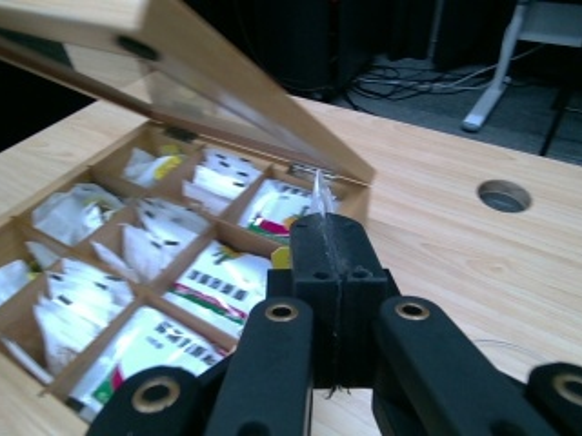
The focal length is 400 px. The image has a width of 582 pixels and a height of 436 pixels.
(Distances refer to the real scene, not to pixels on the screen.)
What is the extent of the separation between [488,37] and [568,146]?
725mm

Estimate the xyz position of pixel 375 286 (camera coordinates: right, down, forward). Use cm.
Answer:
(1.6, 1.3, 7.6)

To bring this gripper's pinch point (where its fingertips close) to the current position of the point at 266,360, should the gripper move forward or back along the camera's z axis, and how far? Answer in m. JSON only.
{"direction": "back", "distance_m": 0.055}

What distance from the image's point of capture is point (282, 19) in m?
1.569

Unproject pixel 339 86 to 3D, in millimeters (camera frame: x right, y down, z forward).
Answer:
(217, -596, 1785)

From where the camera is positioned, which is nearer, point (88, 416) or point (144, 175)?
point (88, 416)

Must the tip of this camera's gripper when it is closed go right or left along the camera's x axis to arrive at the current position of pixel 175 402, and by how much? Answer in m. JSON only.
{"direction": "left", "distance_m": 0.024}

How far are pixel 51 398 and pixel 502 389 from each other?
0.682 feet

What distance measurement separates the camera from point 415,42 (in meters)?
2.109

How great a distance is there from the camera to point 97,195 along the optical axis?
0.307 m

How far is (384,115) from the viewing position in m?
1.776

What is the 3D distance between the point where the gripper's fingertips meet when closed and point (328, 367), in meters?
0.041

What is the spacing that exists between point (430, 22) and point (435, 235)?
6.716ft

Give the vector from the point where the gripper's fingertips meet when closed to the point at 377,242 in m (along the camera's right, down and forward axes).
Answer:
(0.067, 0.015, 0.237)

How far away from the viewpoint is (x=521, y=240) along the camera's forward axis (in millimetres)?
341

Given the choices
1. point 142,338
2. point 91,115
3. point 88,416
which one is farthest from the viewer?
point 91,115

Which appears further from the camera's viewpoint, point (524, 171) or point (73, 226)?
point (524, 171)

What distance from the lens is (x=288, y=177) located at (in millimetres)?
309

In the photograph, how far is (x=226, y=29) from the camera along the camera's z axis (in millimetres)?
1560

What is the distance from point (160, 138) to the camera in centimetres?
36.7

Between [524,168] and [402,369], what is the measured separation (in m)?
0.427

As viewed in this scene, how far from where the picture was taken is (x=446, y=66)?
2.025 metres

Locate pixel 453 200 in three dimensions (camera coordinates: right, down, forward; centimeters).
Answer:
(15.8, -1.7, 38.3)

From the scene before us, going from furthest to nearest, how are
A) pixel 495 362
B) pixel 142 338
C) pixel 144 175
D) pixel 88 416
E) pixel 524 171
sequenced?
pixel 524 171 → pixel 144 175 → pixel 495 362 → pixel 142 338 → pixel 88 416

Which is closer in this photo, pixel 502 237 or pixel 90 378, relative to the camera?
pixel 90 378

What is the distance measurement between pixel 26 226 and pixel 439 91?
1945 mm

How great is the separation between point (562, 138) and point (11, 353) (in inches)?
73.99
